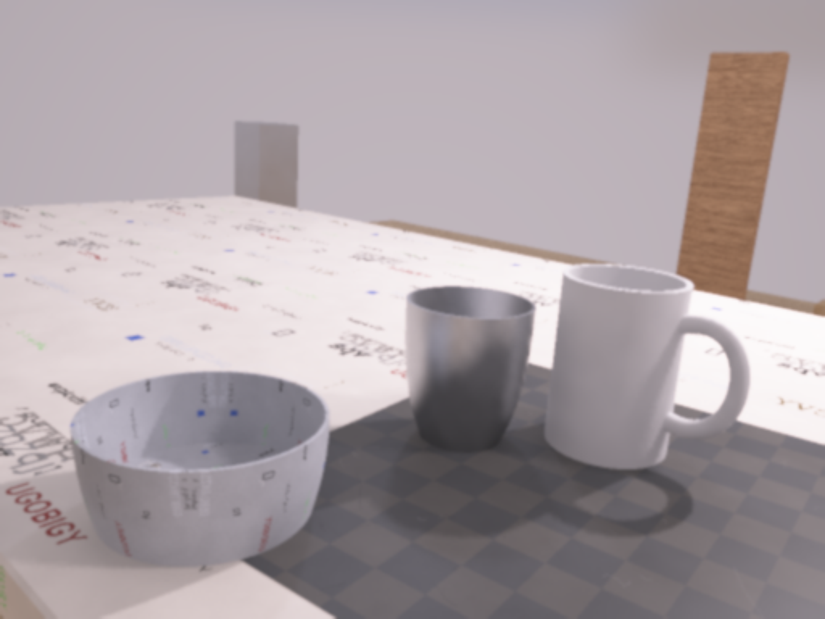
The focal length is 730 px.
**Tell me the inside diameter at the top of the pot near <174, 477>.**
About 102 mm.

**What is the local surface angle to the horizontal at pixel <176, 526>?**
About 81 degrees.

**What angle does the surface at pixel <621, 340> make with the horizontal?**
About 90 degrees.

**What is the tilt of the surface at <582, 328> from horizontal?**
About 90 degrees.

